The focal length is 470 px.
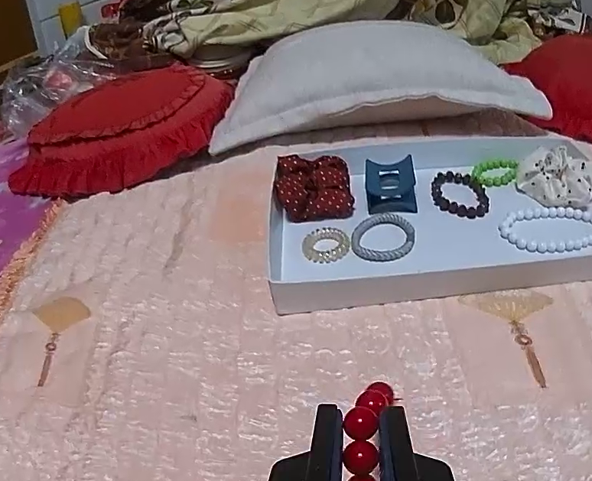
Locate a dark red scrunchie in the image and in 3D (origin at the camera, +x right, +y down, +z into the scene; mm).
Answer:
(313, 185), at (17, -54, 462)

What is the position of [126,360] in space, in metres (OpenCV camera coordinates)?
(-0.134, 0.089, 0.343)

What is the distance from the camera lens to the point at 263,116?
0.577 meters

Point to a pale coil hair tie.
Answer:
(326,246)

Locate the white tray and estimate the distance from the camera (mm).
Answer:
(470, 277), 333 mm

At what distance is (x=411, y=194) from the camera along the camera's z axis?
0.451m

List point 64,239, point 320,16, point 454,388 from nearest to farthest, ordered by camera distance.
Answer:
point 454,388
point 64,239
point 320,16

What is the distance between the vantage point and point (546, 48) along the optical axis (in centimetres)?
66.9

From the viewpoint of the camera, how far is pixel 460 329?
1.051 feet

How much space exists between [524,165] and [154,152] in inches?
16.69

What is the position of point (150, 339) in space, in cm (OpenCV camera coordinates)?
(-11.7, 7.5, 35.8)

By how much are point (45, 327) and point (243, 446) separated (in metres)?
0.241

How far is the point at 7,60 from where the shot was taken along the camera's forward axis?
3.866 ft

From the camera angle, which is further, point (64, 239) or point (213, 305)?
point (64, 239)

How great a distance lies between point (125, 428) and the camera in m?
0.292

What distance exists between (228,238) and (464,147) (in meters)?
0.274

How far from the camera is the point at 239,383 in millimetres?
311

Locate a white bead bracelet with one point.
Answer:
(552, 231)

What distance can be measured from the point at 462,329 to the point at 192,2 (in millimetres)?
1002

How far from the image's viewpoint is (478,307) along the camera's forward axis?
33.4 centimetres

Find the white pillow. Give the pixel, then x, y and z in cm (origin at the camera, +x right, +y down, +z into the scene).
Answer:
(378, 78), at (9.6, -20.1, 54.9)

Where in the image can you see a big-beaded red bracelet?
(363,468)

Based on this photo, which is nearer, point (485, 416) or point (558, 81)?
point (485, 416)
